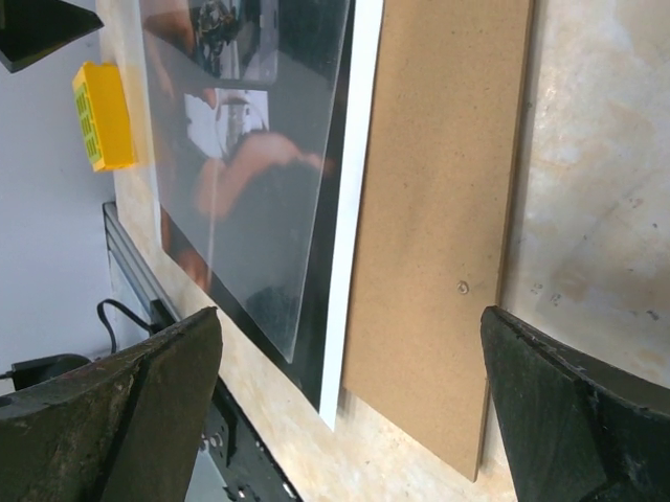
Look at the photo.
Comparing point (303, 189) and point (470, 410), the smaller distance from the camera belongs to point (470, 410).
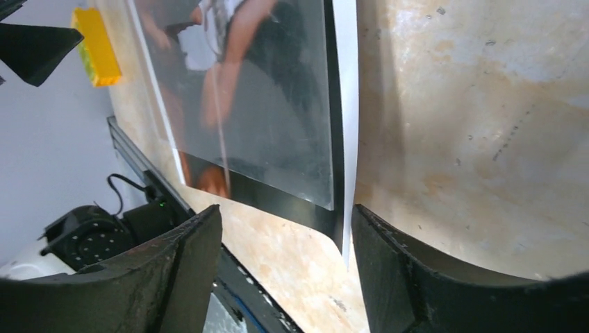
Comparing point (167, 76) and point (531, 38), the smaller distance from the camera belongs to point (531, 38).
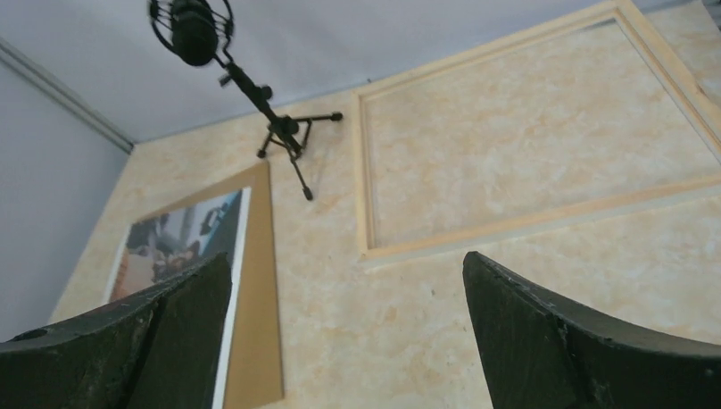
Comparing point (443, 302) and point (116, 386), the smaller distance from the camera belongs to point (116, 386).
